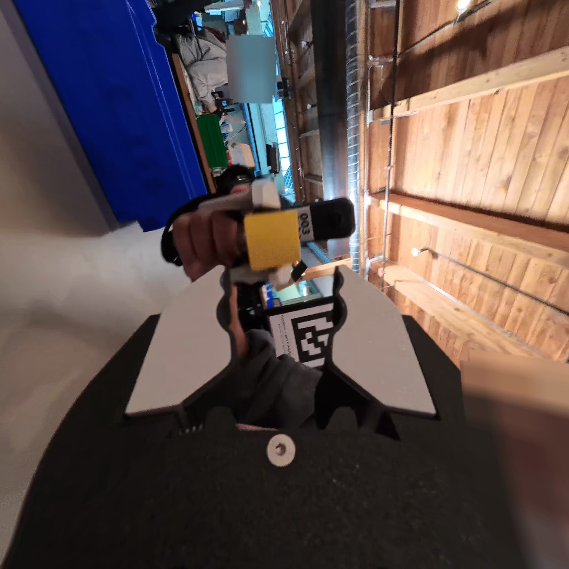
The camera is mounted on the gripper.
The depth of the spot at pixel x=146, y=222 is 32.0 cm.
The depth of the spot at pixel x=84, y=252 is 24.1 cm.
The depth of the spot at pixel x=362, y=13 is 280.4 cm.
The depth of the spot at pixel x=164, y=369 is 7.0 cm.
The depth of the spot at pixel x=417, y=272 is 400.0 cm.
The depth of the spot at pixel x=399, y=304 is 440.6 cm.
